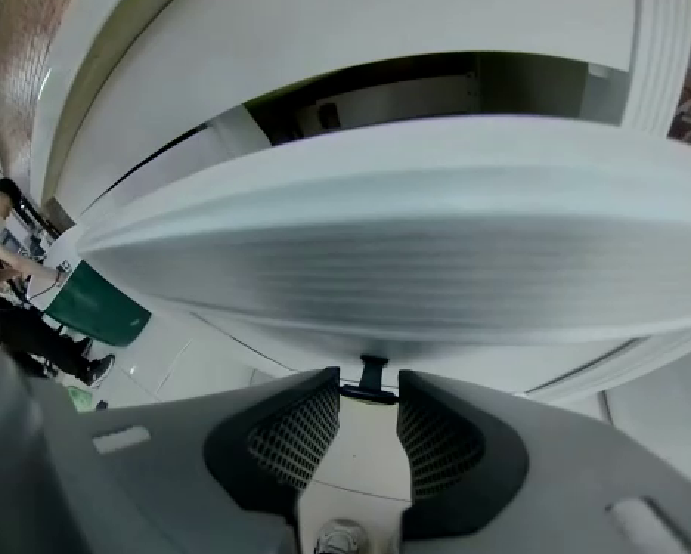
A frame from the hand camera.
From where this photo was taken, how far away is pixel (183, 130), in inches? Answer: About 6.1 in.
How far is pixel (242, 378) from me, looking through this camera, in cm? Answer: 79.3 cm or so.
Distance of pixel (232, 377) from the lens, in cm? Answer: Close to 80.6 cm.
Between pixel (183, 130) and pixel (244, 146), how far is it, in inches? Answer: It's about 2.3 in.
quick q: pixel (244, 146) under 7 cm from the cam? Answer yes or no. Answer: no
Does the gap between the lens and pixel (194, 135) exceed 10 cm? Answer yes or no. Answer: yes
